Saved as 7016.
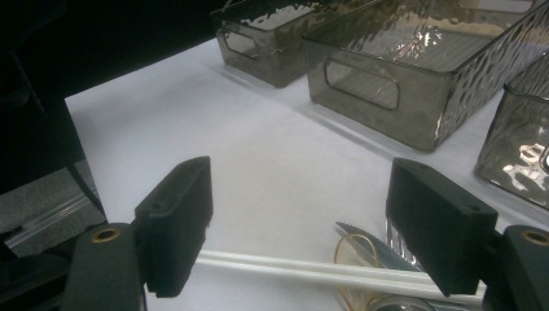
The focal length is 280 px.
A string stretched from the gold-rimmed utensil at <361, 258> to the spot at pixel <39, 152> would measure 1.344 metres.
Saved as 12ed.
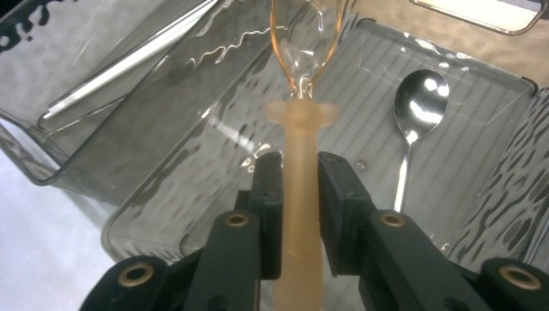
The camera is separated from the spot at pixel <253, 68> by 0.166 metres.
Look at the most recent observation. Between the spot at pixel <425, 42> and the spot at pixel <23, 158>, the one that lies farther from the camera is the spot at pixel <425, 42>.
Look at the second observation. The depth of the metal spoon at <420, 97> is 0.198 metres.
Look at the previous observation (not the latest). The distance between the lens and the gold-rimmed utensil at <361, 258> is 0.185 metres.
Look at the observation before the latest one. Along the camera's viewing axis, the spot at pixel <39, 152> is 1.099 metres out.
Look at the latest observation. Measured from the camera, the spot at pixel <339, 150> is 0.213 metres away.
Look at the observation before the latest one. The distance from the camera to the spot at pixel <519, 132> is 0.174 metres.
